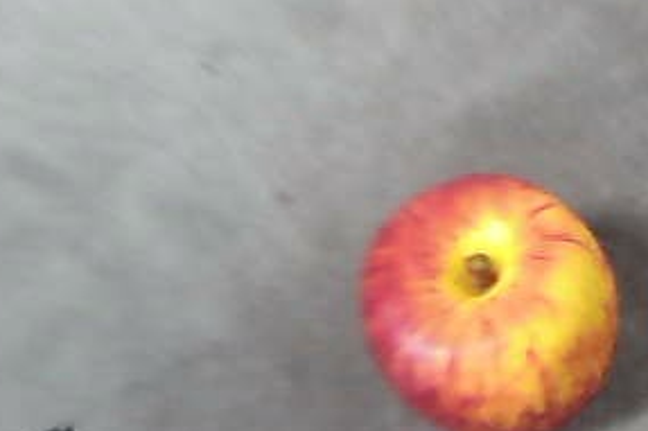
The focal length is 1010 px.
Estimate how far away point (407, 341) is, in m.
0.262
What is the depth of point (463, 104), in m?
0.356
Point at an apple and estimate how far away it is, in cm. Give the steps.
Position in the image: (493, 305)
Edge pixels: (405, 203), (578, 411)
Apparent span = sqrt((578 - 405)^2 + (411 - 203)^2) = 271 px
Real span: about 7.3 cm
Depth = focal length * real span / apparent span = 1010 * 7.3 / 271 = 27.2 cm
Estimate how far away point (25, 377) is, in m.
0.362
